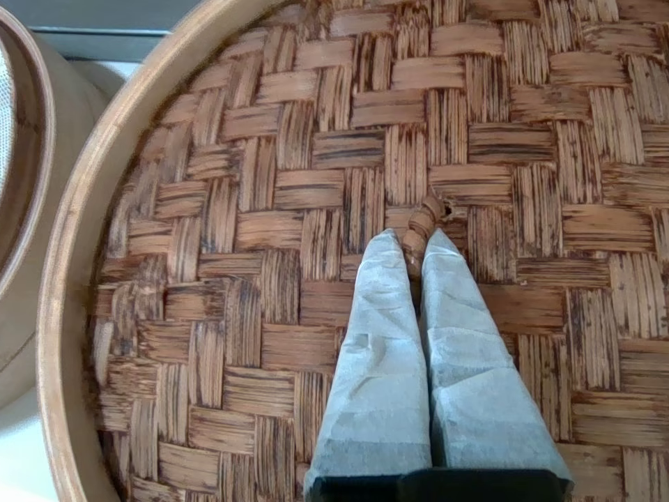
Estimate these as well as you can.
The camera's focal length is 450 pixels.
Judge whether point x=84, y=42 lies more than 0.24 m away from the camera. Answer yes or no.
yes
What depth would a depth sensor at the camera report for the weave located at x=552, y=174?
Close to 0.153 m.
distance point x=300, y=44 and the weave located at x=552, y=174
The distance is about 0.123 m.
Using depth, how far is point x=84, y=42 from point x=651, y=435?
Just about 0.471 m.
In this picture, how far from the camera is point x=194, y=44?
I'd say 0.210 m.
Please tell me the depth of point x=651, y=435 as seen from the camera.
Depth: 0.127 m.
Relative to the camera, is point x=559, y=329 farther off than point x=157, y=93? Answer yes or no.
no
